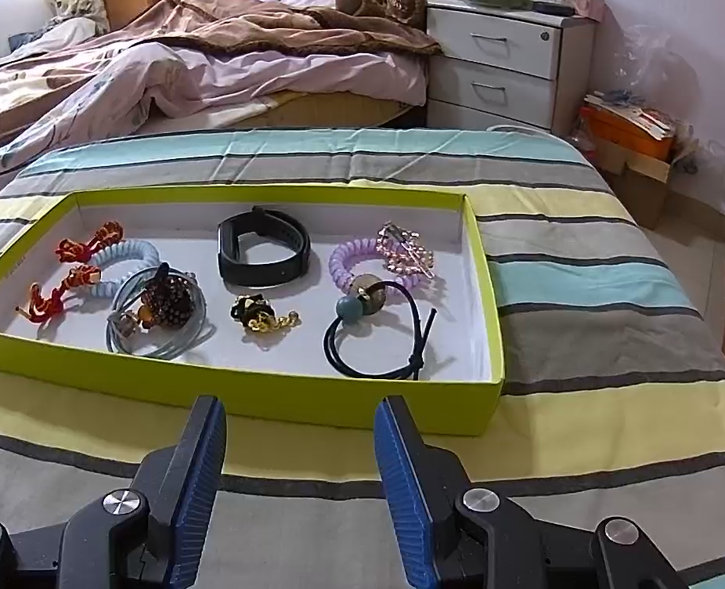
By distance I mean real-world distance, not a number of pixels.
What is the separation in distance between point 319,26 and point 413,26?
28.1 cm

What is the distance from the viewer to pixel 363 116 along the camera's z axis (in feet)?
3.908

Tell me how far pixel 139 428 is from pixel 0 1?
3.044 meters

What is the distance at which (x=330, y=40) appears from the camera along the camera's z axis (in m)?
1.108

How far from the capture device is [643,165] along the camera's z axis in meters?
1.204

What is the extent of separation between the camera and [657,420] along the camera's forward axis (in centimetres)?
19.3

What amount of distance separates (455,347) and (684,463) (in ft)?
0.421

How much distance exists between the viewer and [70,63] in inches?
52.74

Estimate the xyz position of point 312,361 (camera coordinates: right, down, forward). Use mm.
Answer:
(-23, 31, 220)

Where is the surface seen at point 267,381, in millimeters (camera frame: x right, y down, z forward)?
(-35, 33, 176)

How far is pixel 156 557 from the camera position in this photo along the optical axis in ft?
0.216

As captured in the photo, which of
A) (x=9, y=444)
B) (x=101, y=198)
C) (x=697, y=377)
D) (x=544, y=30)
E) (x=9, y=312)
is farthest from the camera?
(x=544, y=30)

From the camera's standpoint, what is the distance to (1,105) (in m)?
0.933

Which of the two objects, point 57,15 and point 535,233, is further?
point 57,15

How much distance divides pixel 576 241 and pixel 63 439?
325mm

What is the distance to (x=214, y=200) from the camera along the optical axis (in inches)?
11.81

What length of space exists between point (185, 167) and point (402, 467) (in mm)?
374

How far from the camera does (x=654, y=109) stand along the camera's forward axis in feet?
4.140

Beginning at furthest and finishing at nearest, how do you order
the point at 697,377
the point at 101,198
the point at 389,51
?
1. the point at 389,51
2. the point at 101,198
3. the point at 697,377

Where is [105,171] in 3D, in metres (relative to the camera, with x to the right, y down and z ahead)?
(-0.240, -0.117, 0.399)

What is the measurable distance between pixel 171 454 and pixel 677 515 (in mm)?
194

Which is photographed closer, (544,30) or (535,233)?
(535,233)

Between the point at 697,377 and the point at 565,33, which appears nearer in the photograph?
the point at 697,377
